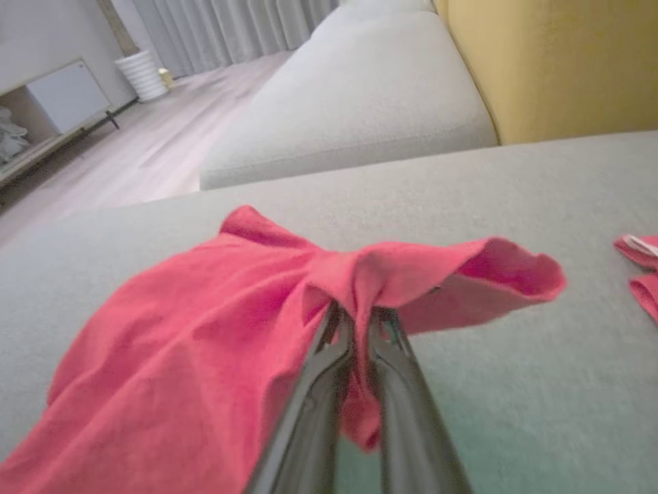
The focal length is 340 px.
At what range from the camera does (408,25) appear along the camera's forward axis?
3.630ft

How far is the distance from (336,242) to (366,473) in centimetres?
18.2

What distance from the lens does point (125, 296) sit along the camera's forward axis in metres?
0.20

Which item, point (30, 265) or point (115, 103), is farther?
point (115, 103)

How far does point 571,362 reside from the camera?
0.560 feet

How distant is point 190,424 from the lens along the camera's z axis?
0.14m

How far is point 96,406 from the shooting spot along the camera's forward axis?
0.541ft

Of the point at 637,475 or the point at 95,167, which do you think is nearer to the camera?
the point at 637,475

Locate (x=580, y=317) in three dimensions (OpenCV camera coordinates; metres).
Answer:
(0.152, 0.042, 0.187)

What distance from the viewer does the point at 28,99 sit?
2189 mm

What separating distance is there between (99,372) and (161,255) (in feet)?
0.70

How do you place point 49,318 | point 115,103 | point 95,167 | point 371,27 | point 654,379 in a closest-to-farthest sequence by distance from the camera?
point 654,379 → point 49,318 → point 371,27 → point 95,167 → point 115,103

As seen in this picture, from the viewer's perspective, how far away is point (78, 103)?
95.50 inches

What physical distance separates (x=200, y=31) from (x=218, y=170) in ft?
12.20

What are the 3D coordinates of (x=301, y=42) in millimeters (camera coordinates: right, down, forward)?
(-266, -2017, 3504)

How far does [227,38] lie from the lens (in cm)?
359.9

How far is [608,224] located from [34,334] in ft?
1.68

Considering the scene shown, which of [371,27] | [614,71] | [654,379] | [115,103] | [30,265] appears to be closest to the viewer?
[654,379]

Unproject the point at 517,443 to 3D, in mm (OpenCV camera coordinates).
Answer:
(94, 97, 152)

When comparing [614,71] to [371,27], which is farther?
[371,27]

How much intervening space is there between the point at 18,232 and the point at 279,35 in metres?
2.88

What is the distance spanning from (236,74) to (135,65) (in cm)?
85.2

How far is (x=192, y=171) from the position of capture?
5.443 feet
